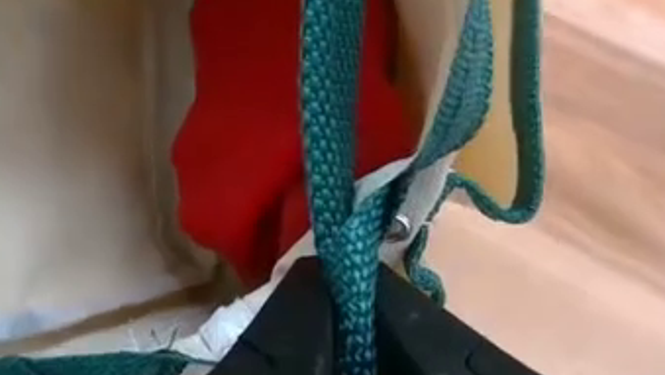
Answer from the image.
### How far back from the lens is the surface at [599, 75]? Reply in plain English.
From the look of it, the surface at [599, 75] is 21.5 centimeters from the camera.

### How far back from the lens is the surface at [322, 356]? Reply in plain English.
From the look of it, the surface at [322, 356] is 7.1 centimeters from the camera.

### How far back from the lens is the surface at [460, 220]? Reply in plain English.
From the look of it, the surface at [460, 220] is 23.0 centimeters from the camera.

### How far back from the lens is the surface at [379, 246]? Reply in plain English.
From the look of it, the surface at [379, 246] is 9.6 centimeters from the camera.

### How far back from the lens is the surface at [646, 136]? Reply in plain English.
From the look of it, the surface at [646, 136] is 21.3 centimeters from the camera.

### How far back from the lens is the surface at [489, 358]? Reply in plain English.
From the look of it, the surface at [489, 358] is 7.2 centimeters from the camera.

